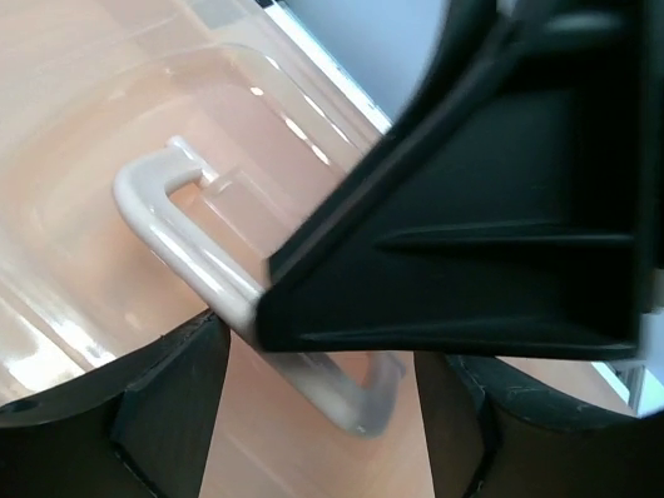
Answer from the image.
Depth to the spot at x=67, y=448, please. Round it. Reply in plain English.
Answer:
Relative to the camera, the spot at x=67, y=448 sits at a depth of 0.06 m.
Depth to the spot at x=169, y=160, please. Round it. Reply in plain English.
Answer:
Relative to the camera, the spot at x=169, y=160 sits at a depth of 0.17 m.
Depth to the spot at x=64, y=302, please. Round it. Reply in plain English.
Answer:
Relative to the camera, the spot at x=64, y=302 sits at a depth of 0.21 m.
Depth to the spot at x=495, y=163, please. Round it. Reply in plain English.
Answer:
Relative to the camera, the spot at x=495, y=163 sits at a depth of 0.10 m.
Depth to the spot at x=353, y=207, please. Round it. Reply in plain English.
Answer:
Relative to the camera, the spot at x=353, y=207 sits at a depth of 0.10 m.
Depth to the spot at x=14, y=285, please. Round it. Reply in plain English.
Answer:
Relative to the camera, the spot at x=14, y=285 sits at a depth of 0.20 m.
